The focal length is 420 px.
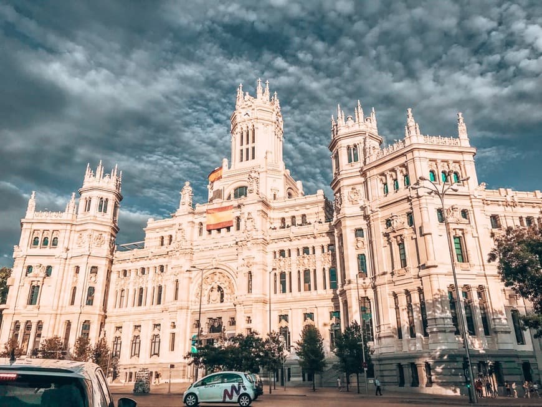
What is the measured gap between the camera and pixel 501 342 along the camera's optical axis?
1606 inches

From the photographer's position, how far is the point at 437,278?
4256 cm

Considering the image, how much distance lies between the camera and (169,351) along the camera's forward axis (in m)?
63.5

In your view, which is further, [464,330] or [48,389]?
[464,330]

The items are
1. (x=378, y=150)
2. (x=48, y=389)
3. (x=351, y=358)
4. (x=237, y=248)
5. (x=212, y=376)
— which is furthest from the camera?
(x=237, y=248)

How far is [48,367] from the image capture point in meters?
4.60

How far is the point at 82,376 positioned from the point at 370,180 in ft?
167

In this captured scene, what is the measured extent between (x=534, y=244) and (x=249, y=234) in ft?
136

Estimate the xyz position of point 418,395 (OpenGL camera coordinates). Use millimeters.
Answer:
(12942, -16784, -37125)

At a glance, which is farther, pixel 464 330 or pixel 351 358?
pixel 351 358

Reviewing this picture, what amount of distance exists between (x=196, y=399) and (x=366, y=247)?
106 ft

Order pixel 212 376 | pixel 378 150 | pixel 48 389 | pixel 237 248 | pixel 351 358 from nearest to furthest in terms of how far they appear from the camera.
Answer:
1. pixel 48 389
2. pixel 212 376
3. pixel 351 358
4. pixel 378 150
5. pixel 237 248

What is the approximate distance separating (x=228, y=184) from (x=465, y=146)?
3964 centimetres

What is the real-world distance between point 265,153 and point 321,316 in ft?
104

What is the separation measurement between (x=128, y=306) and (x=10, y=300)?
722 inches

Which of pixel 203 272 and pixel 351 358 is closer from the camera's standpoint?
pixel 351 358

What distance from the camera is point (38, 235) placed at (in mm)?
73375

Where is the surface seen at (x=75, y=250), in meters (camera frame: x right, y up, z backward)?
(-33.18, -8.02, -71.88)

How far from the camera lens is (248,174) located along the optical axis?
2881 inches

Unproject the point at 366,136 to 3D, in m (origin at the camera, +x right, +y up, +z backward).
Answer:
(12.93, 9.15, -57.75)

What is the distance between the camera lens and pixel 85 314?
68.2 meters

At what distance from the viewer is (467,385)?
28.5 meters

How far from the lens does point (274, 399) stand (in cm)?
3147
